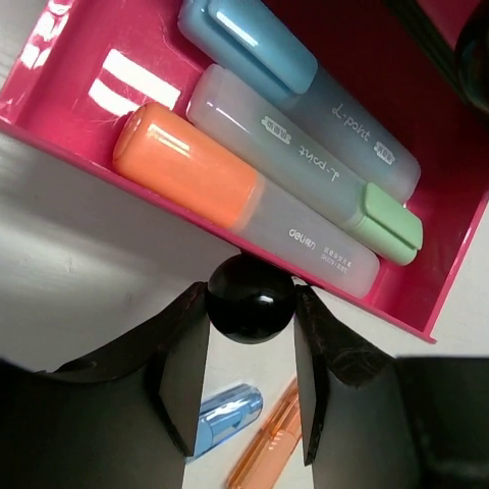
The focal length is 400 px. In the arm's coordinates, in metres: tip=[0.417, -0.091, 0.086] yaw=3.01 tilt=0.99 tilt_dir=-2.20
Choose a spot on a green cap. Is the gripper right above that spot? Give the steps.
Green cap: at (388, 226)
Going straight down, the gripper lands at: (252, 293)
Error right in the image: about 0.061 m
Error up in the image: about 0.024 m
Image right, in the arm's axes = (cos(yaw), sin(yaw)) = (cos(3.01), sin(3.01)) = (-0.991, 0.131)
Image up, in the arm's axes = (-sin(yaw), cos(yaw)) = (-0.131, -0.991)
Move = error right * image right + error up * image up = 0.061 * (-0.991, 0.131) + 0.024 * (-0.131, -0.991) = (-0.064, -0.016) m
New position = tip + move = (0.417, -0.091) + (-0.064, -0.016) = (0.353, -0.107) m
Length of the move = sqrt((-0.064)^2 + (-0.016)^2) = 0.066 m
Lined up (within 0.02 m)? 0.066 >= 0.02, so no
